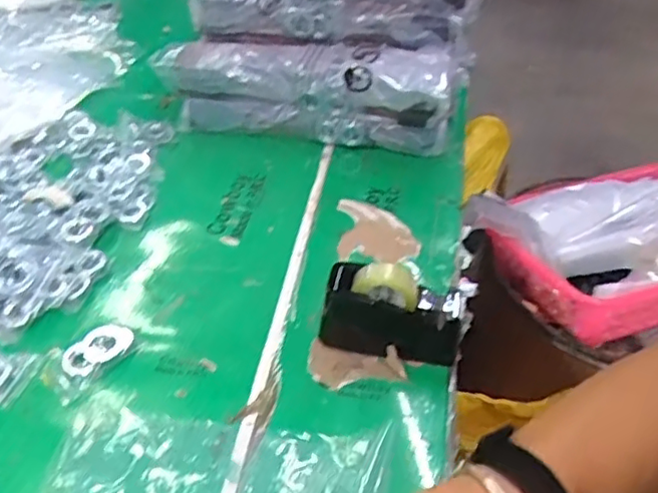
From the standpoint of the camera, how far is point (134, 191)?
25.52 inches

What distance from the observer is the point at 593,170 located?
200.2 centimetres

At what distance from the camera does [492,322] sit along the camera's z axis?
0.81m

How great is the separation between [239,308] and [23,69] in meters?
0.47

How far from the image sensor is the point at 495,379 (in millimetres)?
822

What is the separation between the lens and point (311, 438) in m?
0.47

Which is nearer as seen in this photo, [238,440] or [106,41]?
[238,440]

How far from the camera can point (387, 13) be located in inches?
27.21

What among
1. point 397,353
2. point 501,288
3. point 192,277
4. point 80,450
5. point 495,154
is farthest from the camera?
point 495,154

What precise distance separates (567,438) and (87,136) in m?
0.60

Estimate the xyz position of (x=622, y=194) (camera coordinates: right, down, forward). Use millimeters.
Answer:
(381, -67, 818)

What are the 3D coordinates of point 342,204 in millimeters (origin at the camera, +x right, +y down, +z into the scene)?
(14, -44, 659)

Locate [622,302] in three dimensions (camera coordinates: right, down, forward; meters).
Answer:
(0.322, 0.061, 0.692)

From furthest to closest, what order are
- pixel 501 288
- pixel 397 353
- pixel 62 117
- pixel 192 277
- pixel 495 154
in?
pixel 495 154
pixel 501 288
pixel 62 117
pixel 192 277
pixel 397 353

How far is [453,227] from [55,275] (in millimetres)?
384

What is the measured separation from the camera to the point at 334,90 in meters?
0.68

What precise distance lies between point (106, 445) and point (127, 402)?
36mm

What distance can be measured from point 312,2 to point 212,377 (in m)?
0.43

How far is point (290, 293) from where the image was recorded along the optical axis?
57.0cm

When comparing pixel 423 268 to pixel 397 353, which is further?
pixel 423 268

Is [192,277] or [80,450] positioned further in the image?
[192,277]

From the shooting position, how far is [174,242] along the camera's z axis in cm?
61.6

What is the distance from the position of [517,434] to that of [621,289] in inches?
15.84
